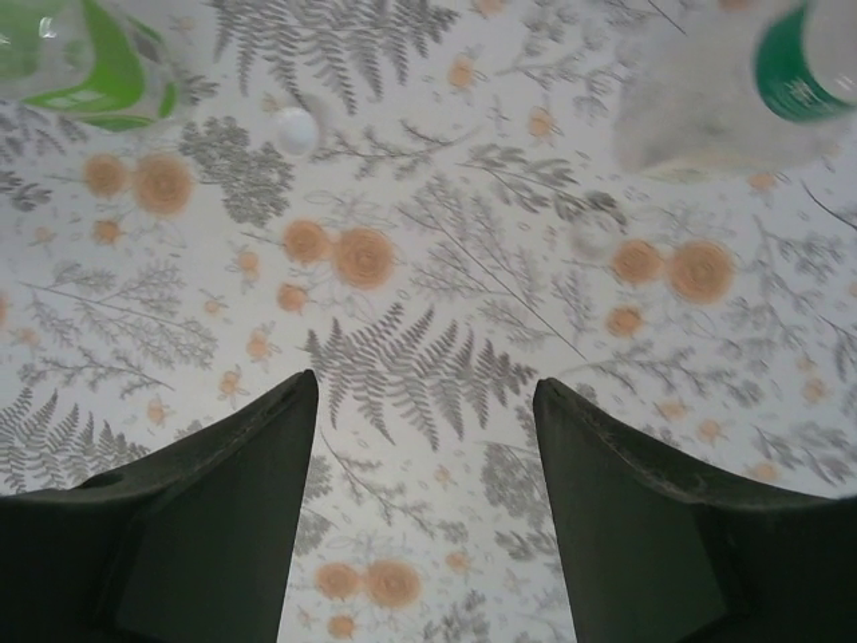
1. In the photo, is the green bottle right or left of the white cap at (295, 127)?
Left
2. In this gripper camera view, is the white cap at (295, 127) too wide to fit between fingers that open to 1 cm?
Yes
